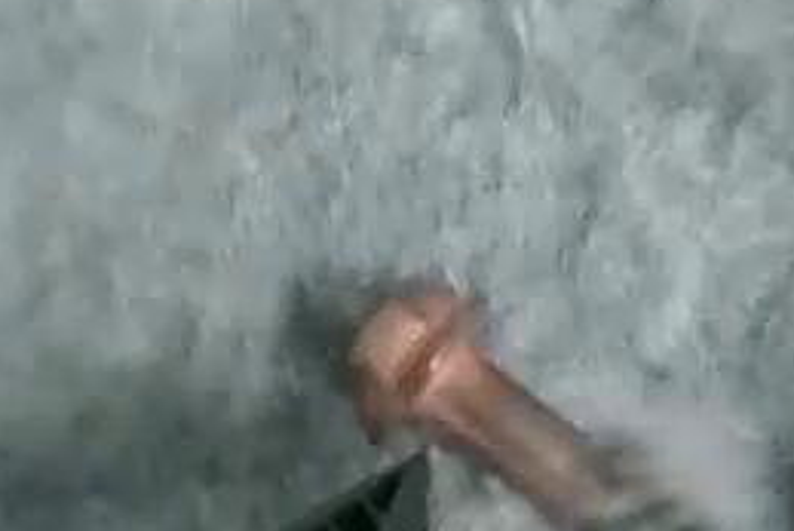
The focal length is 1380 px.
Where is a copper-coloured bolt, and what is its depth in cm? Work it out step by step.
Position in the image: (424, 375)
Edge pixels: (375, 318), (554, 520)
Apparent size = sqrt((554 - 375)**2 + (520 - 318)**2) = 270 px
True size ~ 2.9 cm
Distance = focal length * true size / apparent size = 1380 * 2.9 / 270 = 14.8 cm
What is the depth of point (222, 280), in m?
0.159
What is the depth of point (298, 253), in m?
0.159
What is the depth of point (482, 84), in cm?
16.3
